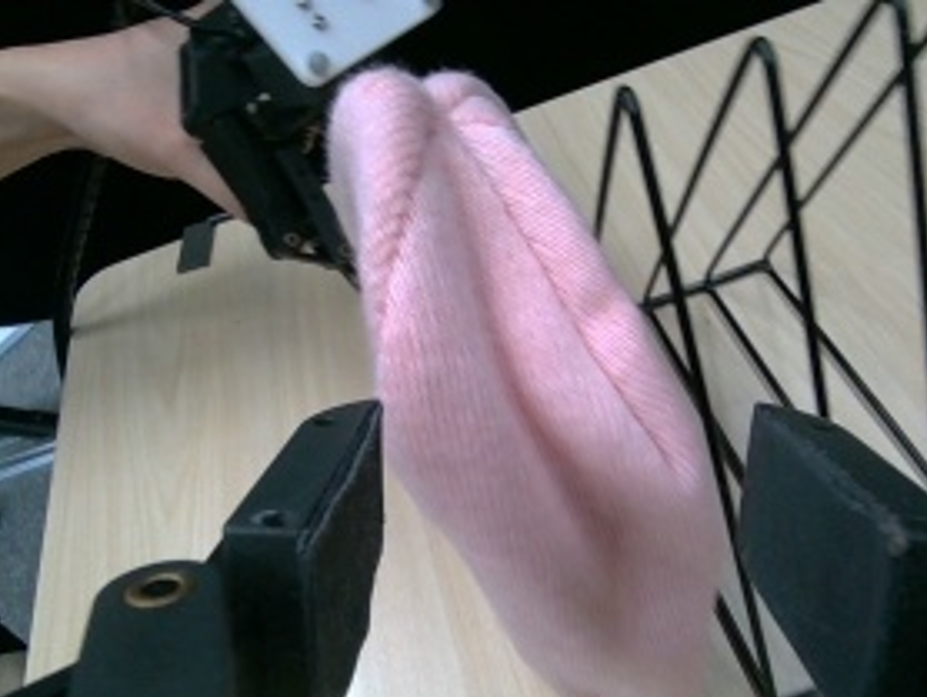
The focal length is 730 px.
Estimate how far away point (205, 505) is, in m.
0.348
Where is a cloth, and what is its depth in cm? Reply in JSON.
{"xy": [545, 435], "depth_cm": 14.4}
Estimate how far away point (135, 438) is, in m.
0.384
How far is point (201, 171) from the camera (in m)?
0.292
